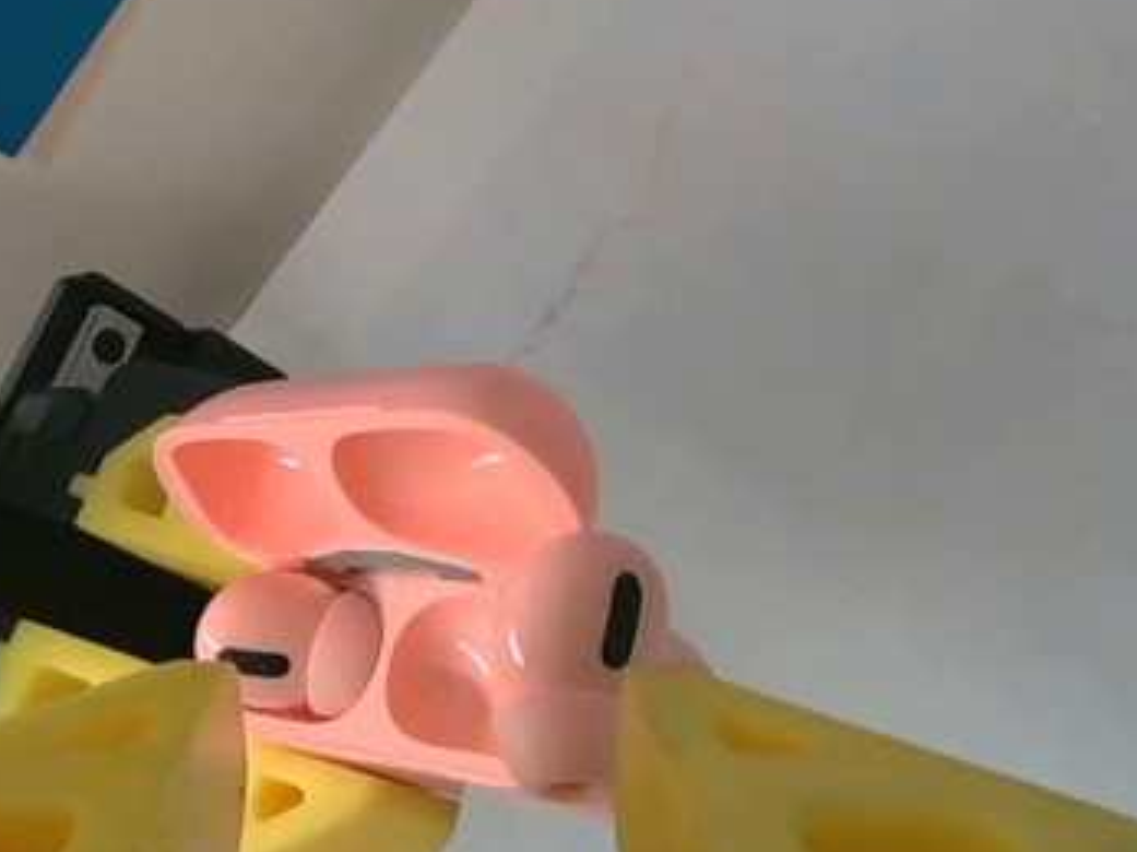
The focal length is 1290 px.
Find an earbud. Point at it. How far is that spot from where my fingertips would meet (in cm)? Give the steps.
Where the fingertips would meet: pixel (431, 723), depth: about 9.4 cm
Earbud: pixel (299, 637), depth: about 13.7 cm
Forward = object depth - fingertip depth = 13.7 - 9.4 = 4.3 cm
Right of the fingertips: about -1.3 cm
Down from the fingertips: about 0.7 cm
Total distance = sqrt(forward^2 + right^2 + down^2) = sqrt(4.3^2 + (-1.3)^2 + 0.7^2) = 4.5 cm
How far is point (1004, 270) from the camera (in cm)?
37.2
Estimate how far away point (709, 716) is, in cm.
8.0
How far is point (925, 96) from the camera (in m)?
0.421
